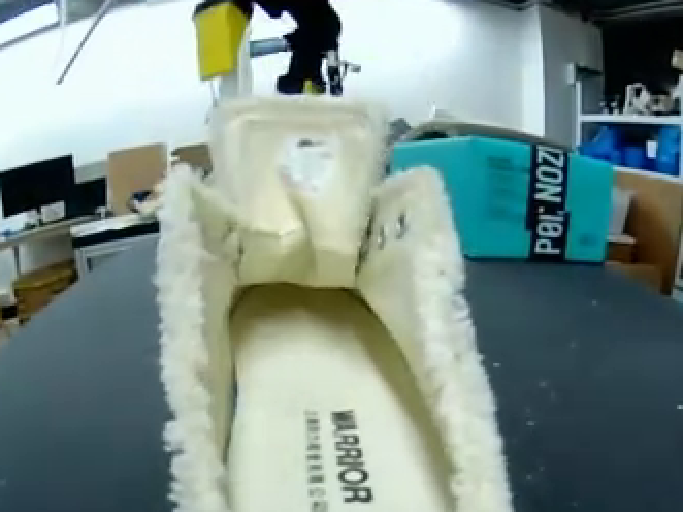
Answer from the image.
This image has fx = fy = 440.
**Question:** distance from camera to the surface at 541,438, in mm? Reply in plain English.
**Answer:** The distance between the lens and the surface at 541,438 is 157 millimeters.

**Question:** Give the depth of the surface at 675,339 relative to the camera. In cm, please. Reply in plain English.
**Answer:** The depth of the surface at 675,339 is 27.5 centimeters.

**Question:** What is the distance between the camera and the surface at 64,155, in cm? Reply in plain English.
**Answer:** The surface at 64,155 is at a depth of 266.8 centimeters.

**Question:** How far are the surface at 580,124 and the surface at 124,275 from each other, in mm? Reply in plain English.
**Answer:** The straight-line distance between the surface at 580,124 and the surface at 124,275 is 3913 millimeters.

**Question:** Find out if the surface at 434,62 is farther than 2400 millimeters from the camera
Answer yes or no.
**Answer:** Yes.

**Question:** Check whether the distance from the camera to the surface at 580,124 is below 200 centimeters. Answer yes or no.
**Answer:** No.

